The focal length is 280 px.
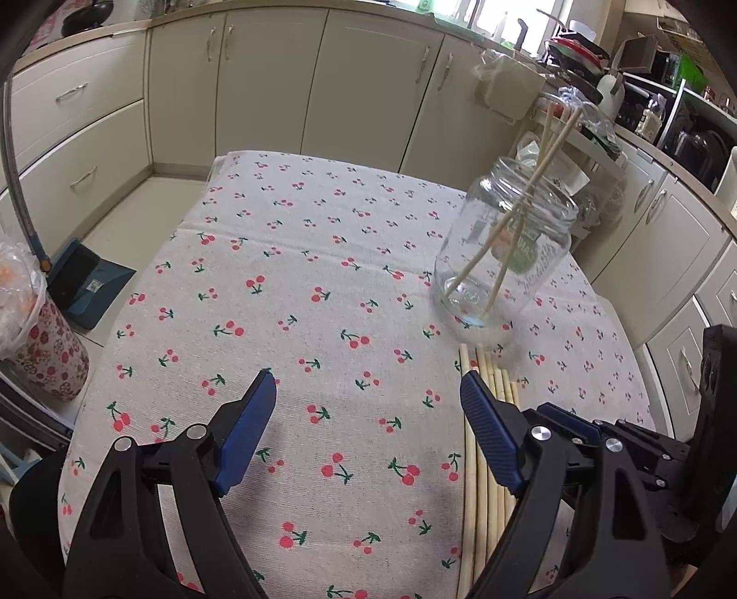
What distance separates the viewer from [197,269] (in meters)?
0.185

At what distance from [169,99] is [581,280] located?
141.0 centimetres

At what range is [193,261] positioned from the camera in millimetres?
188

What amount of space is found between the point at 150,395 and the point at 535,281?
258 millimetres

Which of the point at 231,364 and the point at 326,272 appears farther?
the point at 326,272

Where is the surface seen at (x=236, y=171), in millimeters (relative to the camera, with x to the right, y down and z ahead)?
(-153, -151, 286)

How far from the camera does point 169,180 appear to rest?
0.971 metres

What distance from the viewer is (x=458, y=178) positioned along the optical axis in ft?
3.114

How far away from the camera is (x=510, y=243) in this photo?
15.9 centimetres

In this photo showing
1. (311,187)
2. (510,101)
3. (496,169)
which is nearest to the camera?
(496,169)

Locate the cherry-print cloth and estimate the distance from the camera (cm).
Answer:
(299, 276), 20.7 cm

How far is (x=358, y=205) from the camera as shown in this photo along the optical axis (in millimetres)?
294

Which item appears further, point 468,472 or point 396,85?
point 396,85

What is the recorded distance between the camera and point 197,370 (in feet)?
0.453

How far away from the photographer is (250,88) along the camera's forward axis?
0.740 m

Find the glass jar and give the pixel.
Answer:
[506, 258]

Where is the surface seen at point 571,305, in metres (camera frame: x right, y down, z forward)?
(0.247, 0.007, 0.277)

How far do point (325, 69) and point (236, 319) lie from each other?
3.064 ft

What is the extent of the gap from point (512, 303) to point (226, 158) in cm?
37.7
